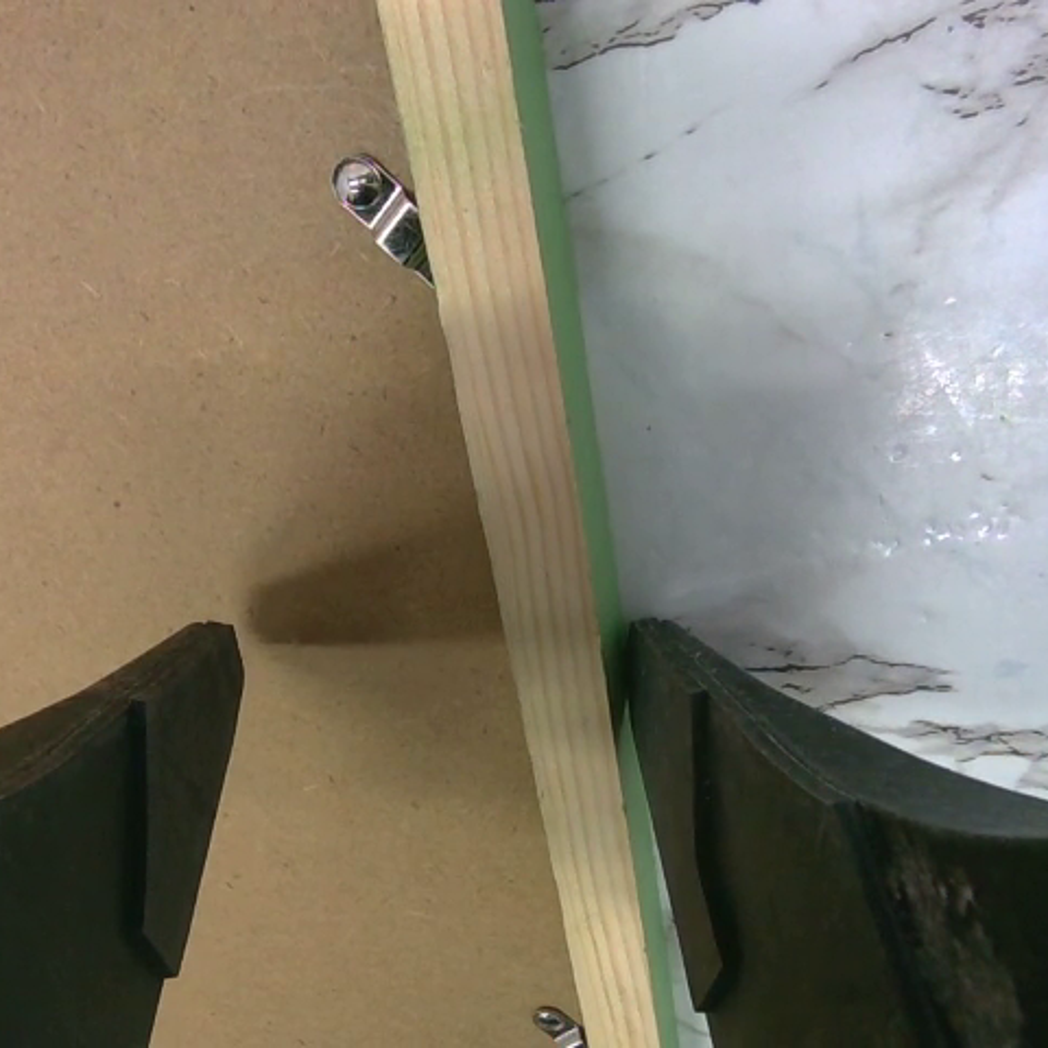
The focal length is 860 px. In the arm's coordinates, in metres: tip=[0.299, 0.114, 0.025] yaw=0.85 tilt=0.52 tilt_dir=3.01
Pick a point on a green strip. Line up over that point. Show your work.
Green strip: pixel (579, 405)
Spot straight below the gripper: (442, 624)
Gap right in the picture ≈ 0.023 m
Gap up in the picture ≈ 0.042 m
Picture right, in the arm's axes = (cos(yaw), sin(yaw)) = (cos(0.85), sin(0.85)) = (0.660, 0.751)
Picture up, in the arm's axes = (-sin(yaw), cos(yaw)) = (-0.751, 0.660)
Move = gap right · picture right + gap up · picture up = 0.023 · (0.660, 0.751) + 0.042 · (-0.751, 0.660) = (-0.016, 0.045) m
Target = tip + move = (0.299, 0.114) + (-0.016, 0.045) = (0.283, 0.159) m
Distance to move = √((-0.016)² + 0.045²) = 0.048 m
Lined up to begin with (within 0.02 m)? 0.048 ≥ 0.02, so no
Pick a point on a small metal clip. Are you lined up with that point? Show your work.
Small metal clip: pixel (370, 195)
Spot straight below the gripper: (442, 624)
Gap right in the picture ≈ -0.010 m
Gap up in the picture ≈ 0.072 m
Picture right, in the arm's axes = (cos(yaw), sin(yaw)) = (cos(0.85), sin(0.85)) = (0.660, 0.751)
Picture up, in the arm's axes = (-sin(yaw), cos(yaw)) = (-0.751, 0.660)
Move = gap right · picture right + gap up · picture up = -0.010 · (0.660, 0.751) + 0.072 · (-0.751, 0.660) = (-0.061, 0.040) m
Target = tip + move = (0.299, 0.114) + (-0.061, 0.040) = (0.238, 0.154) m
Distance to move = √((-0.061)² + 0.040²) = 0.073 m
Lined up (within 0.02 m)? 0.073 ≥ 0.02, so no
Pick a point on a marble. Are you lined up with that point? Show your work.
Marble: pixel (865, 223)
Spot straight below the gripper: (442, 624)
Gap right in the picture ≈ 0.059 m
Gap up in the picture ≈ 0.069 m
Picture right, in the arm's axes = (cos(yaw), sin(yaw)) = (cos(0.85), sin(0.85)) = (0.660, 0.751)
Picture up, in the arm's axes = (-sin(yaw), cos(yaw)) = (-0.751, 0.660)
Move = gap right · picture right + gap up · picture up = 0.059 · (0.660, 0.751) + 0.069 · (-0.751, 0.660) = (-0.013, 0.090) m
Target = tip + move = (0.299, 0.114) + (-0.013, 0.090) = (0.286, 0.204) m
Distance to move = √((-0.013)² + 0.090²) = 0.091 m
Lined up (within 0.02 m)? 0.091 ≥ 0.02, so no
